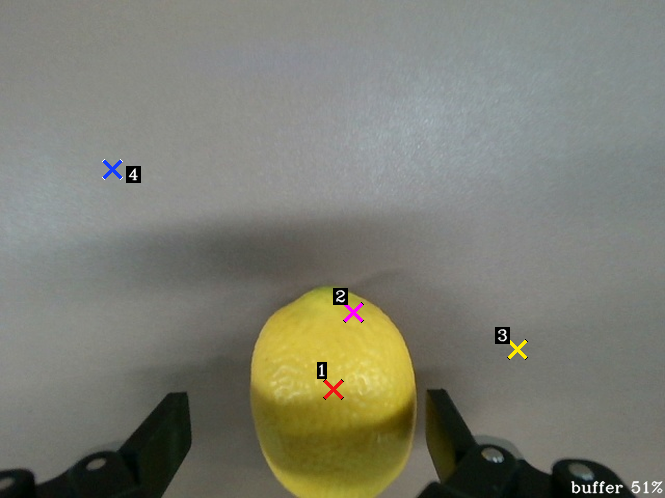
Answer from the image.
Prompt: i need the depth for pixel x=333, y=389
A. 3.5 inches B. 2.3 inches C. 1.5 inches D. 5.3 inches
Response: D. 5.3 inches

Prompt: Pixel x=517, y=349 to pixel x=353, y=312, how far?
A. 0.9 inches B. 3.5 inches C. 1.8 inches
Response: B. 3.5 inches

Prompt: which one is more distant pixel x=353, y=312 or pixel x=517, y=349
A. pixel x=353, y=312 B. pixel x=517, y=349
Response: B. pixel x=517, y=349

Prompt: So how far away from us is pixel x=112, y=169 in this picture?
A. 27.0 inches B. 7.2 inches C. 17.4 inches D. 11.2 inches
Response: B. 7.2 inches

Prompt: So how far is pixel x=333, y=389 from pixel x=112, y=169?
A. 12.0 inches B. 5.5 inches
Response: B. 5.5 inches

